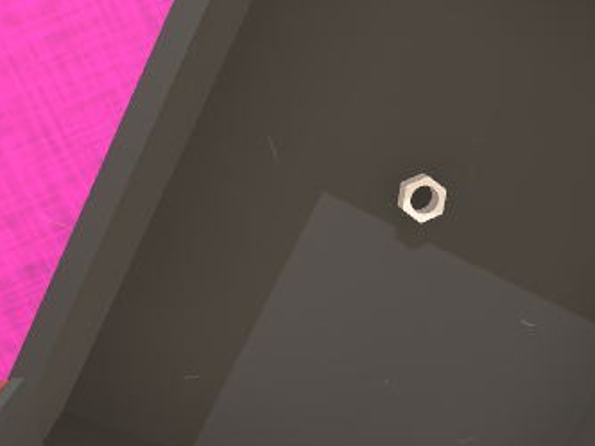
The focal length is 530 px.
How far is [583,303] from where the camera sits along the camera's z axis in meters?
0.181

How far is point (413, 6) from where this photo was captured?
154 mm

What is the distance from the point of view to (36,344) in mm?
96

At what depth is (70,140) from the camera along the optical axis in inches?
6.30

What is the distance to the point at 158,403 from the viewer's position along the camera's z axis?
17.9 cm

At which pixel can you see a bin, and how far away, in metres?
(567, 255), 0.176 metres

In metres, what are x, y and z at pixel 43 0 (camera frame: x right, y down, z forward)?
(-0.070, -0.062, 0.151)

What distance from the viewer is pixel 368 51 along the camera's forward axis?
0.156 m

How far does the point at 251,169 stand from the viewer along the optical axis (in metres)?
0.162

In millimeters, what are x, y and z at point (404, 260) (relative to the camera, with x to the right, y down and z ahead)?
(35, 12, 173)

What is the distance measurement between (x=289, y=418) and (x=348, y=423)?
0.068ft

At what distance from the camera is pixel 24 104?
0.515 feet

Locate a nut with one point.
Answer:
(432, 206)
